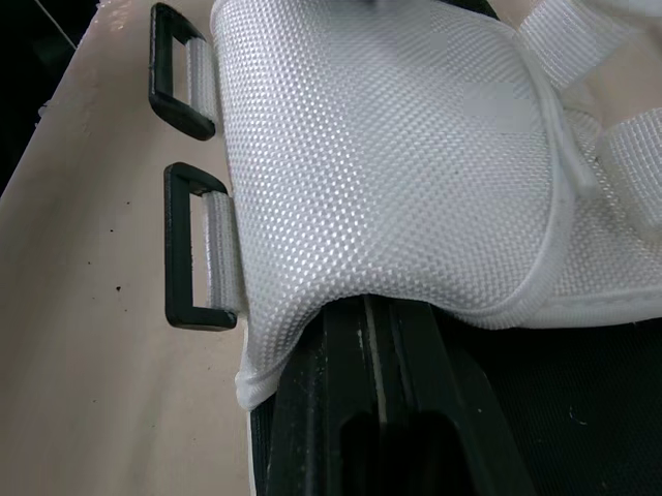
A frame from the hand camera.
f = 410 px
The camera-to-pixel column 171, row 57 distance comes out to 0.101 m.
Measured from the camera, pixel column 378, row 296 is 0.067 m away.
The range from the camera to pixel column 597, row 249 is 0.089 m.
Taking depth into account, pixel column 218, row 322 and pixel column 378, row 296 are 0.032 m apart.
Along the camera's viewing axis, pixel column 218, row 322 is 0.079 m out.
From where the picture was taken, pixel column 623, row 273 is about 0.089 m away.
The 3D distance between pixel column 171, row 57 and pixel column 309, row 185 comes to 0.057 m.
